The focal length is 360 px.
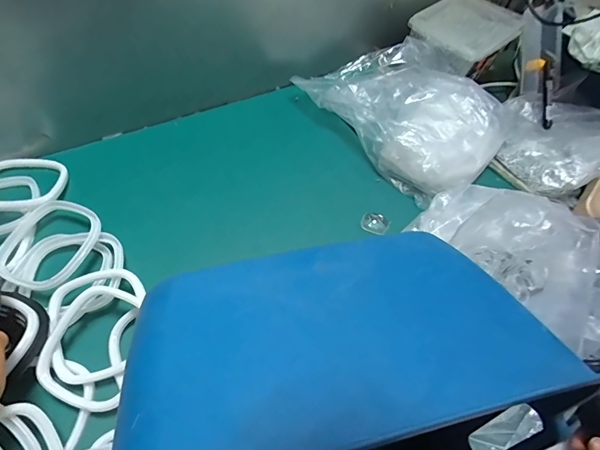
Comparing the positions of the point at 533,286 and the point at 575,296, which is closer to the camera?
the point at 575,296

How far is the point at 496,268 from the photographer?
0.543 m

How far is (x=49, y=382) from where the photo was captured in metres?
0.374

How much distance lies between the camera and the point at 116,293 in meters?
0.415

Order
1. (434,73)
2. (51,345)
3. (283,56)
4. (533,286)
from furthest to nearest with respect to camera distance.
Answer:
(283,56) > (434,73) > (533,286) > (51,345)

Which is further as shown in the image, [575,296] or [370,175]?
[370,175]

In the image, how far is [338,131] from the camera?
0.709 meters

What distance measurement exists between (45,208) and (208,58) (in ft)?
1.380

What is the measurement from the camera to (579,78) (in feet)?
2.344

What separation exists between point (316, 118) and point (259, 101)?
119 millimetres

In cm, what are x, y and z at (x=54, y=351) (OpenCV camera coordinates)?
(-28.4, 14.7, 39.4)

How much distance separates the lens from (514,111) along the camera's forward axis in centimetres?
76.0

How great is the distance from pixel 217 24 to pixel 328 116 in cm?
28.0

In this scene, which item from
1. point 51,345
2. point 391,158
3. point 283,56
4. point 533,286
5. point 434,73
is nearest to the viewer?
point 51,345

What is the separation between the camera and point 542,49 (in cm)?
82.4

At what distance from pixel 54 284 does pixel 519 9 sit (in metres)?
0.984

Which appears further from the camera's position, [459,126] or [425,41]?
[425,41]

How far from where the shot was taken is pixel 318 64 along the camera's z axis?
930mm

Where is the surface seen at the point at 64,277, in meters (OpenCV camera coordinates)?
(-0.308, 0.068, 0.449)

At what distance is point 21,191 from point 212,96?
0.395 metres

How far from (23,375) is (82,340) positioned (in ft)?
0.223

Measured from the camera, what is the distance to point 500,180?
2.210 feet

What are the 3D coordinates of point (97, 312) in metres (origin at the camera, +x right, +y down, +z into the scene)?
(-0.261, 0.112, 0.442)
